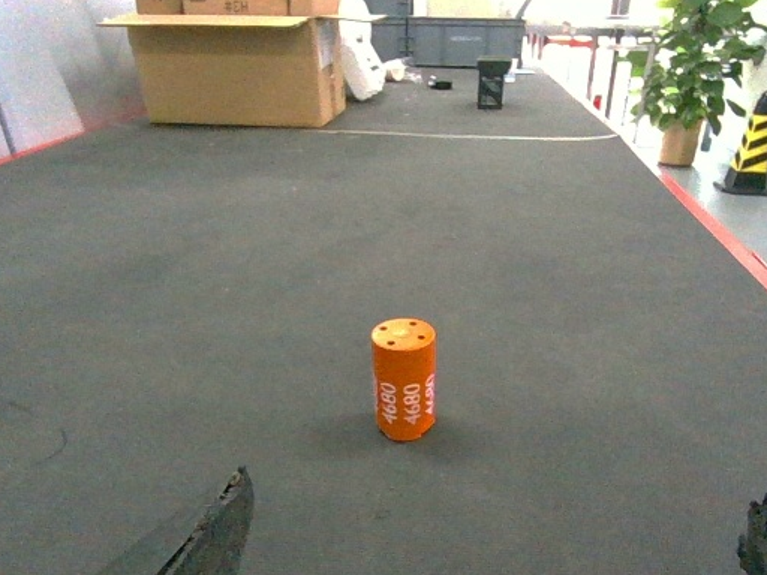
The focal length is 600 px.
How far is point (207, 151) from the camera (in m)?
1.25
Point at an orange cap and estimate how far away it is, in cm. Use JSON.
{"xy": [405, 342], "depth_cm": 41.1}
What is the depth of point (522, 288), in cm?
69.2
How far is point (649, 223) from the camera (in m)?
0.90
